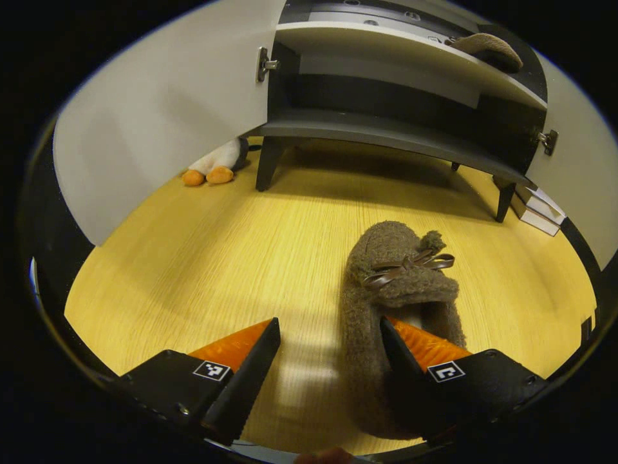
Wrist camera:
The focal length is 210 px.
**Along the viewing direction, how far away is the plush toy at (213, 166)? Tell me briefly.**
331 mm, roughly.

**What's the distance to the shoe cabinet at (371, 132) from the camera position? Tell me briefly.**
I'd estimate 230 mm.

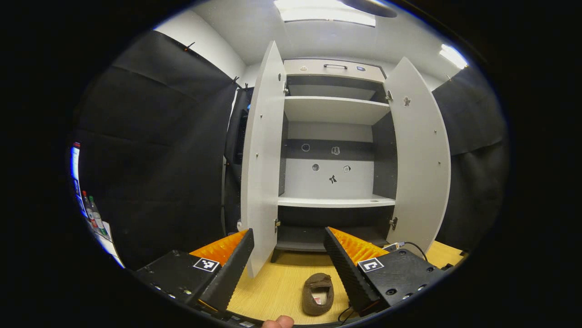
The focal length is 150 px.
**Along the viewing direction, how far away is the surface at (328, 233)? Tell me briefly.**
135 mm, roughly.

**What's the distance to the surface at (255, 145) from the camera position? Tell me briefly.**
I'd estimate 296 mm.

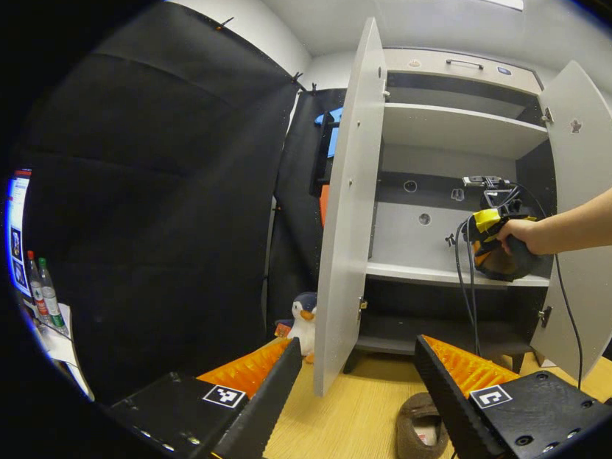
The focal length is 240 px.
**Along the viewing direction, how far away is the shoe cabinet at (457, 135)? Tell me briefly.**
552 mm, roughly.

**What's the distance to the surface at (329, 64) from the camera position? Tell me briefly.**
I'd estimate 1502 mm.

